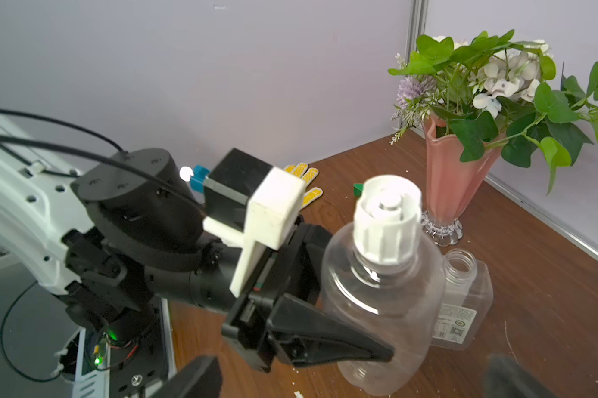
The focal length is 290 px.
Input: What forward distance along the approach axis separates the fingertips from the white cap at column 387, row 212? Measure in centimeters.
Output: Around 5.1 cm forward.
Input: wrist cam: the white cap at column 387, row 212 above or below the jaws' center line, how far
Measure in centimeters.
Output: Moving 2.9 cm up aligns it.
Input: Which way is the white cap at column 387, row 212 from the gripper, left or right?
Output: It's right for the white cap at column 387, row 212.
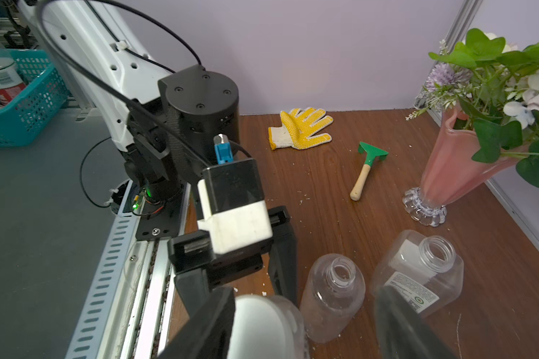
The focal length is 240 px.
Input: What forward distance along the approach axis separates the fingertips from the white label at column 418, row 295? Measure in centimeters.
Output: Around 17.0 cm forward.
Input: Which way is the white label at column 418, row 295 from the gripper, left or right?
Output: It's right for the white label at column 418, row 295.
